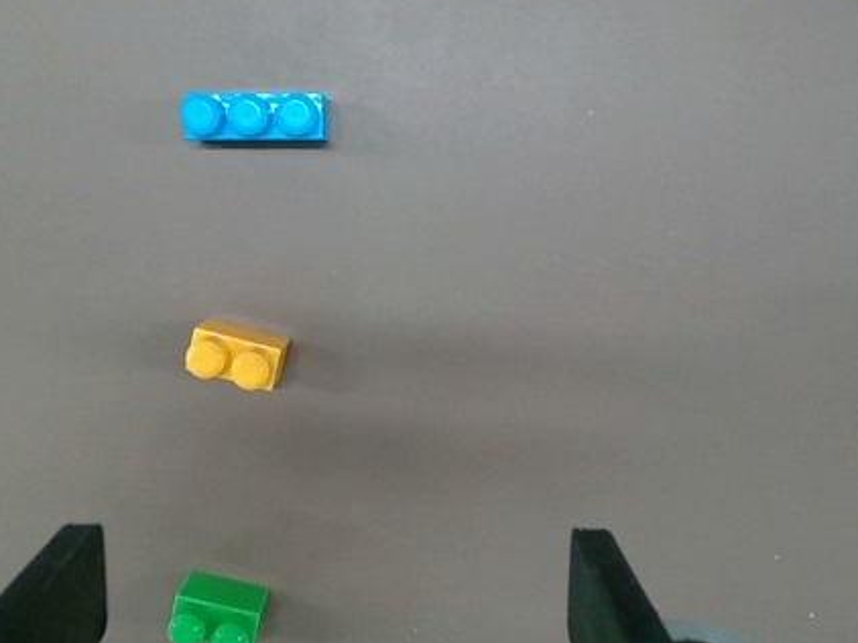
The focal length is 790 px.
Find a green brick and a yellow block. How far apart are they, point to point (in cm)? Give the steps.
Green brick: pixel (220, 613), depth ≈ 56.3 cm
Yellow block: pixel (238, 355), depth ≈ 54.1 cm
Gap across the image ≈ 19.0 cm
Depth gap = 56.3 − 54.1 = 2.2 cm
Straight-line distance = √(gap across the image² + depth gap²) = √(19.0² + 2.2²) = 19.1 cm
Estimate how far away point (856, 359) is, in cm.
57.6
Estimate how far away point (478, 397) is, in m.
0.58
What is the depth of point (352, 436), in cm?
59.0
